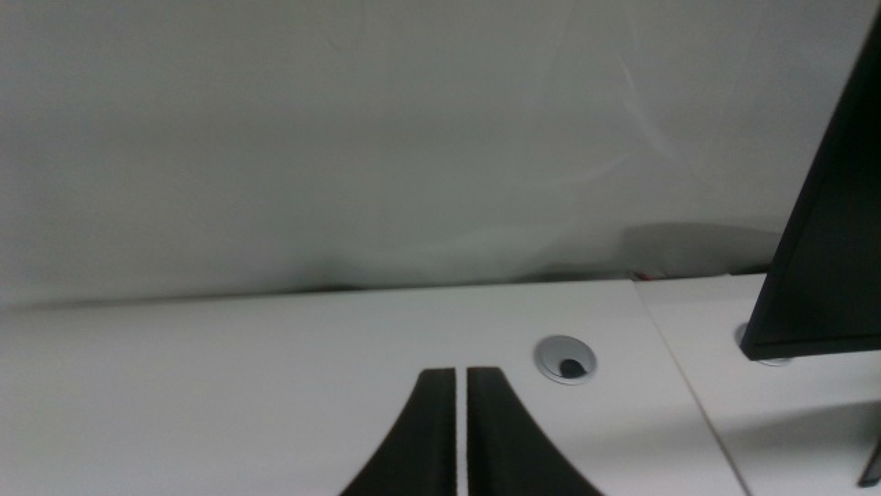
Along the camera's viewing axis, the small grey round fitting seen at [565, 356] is 555 millimeters out.
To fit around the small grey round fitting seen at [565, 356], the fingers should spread 53 millimeters.
